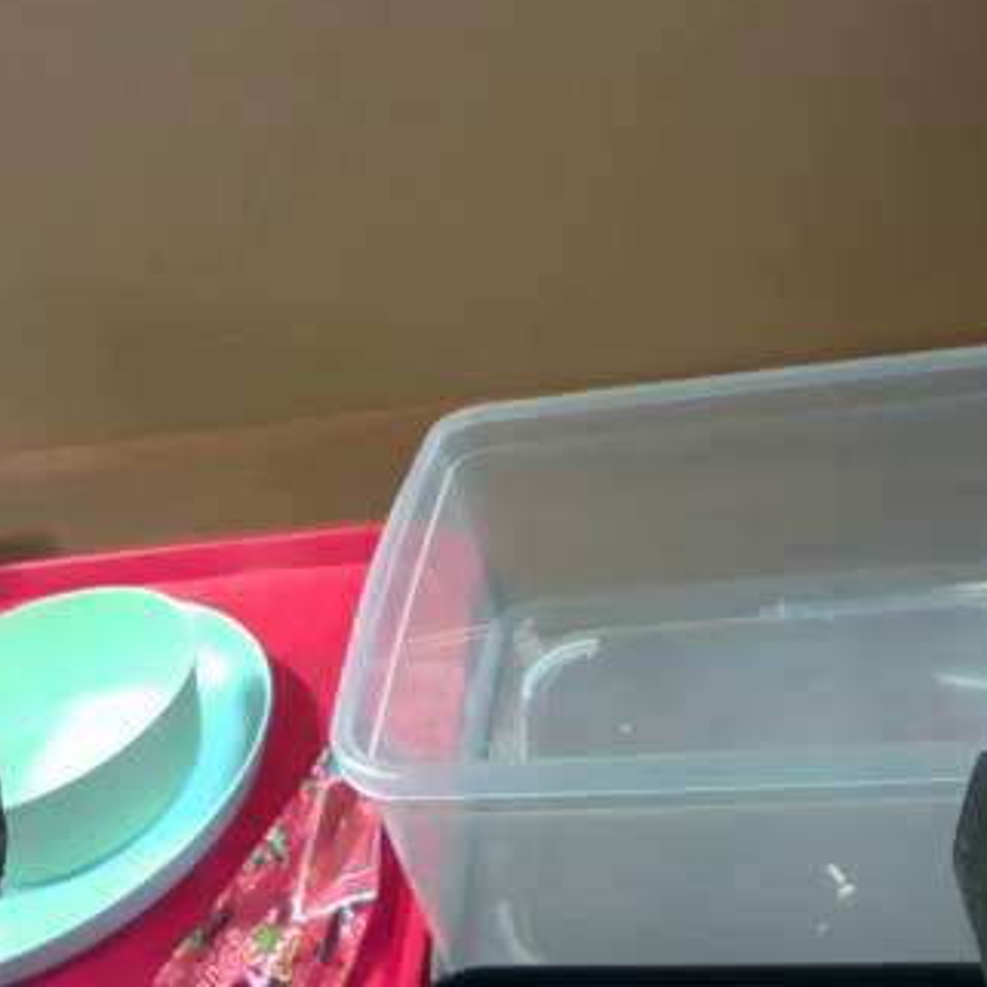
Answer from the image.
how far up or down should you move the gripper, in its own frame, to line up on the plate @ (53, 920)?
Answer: Down by 7.3 in
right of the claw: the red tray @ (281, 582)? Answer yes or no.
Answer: No
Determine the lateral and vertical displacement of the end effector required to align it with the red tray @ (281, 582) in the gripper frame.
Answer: Left by 3.8 in and down by 7.5 in
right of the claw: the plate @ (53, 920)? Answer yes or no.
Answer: No
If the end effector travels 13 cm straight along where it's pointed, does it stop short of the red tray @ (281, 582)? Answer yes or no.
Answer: Yes
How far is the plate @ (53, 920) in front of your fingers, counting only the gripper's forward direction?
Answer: Approximately 5.4 in
